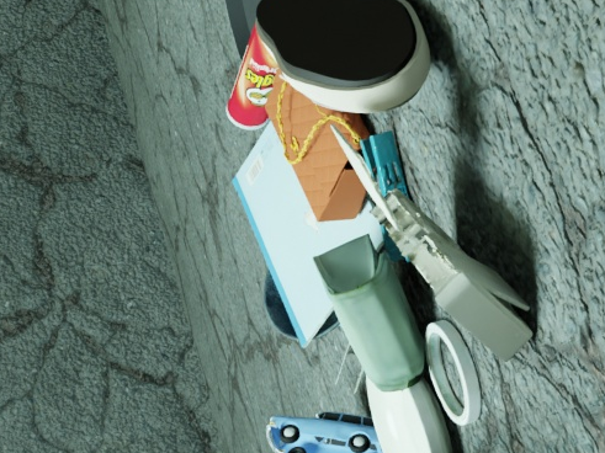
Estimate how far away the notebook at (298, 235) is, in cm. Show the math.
Edge pixels: (252, 147), (381, 244)
Real span ≈ 17.7 cm
Span in the image = sqrt((381 - 252)^2 + (244 - 147)^2) = 161 px
Focal length ≈ 1130 px
Depth = focal length * real span / span in the image = 1130 * 17.7 / 161 = 124.2 cm
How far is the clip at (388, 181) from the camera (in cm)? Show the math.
Edge pixels: (368, 136), (399, 260)
Real span ≈ 12.1 cm
Span in the image = sqrt((399 - 368)^2 + (260 - 136)^2) = 128 px
Depth = focal length * real span / span in the image = 1130 * 12.1 / 128 = 106.8 cm
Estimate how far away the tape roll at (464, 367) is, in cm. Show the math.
Edge pixels: (435, 321), (469, 424)
Real span ≈ 9.8 cm
Span in the image = sqrt((469 - 435)^2 + (424 - 321)^2) = 108 px
Depth = focal length * real span / span in the image = 1130 * 9.8 / 108 = 102.5 cm
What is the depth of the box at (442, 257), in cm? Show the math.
Edge pixels: (330, 129), (533, 332)
Real span ≈ 21.4 cm
Span in the image = sqrt((533 - 330)^2 + (332 - 129)^2) = 287 px
Depth = focal length * real span / span in the image = 1130 * 21.4 / 287 = 84.3 cm
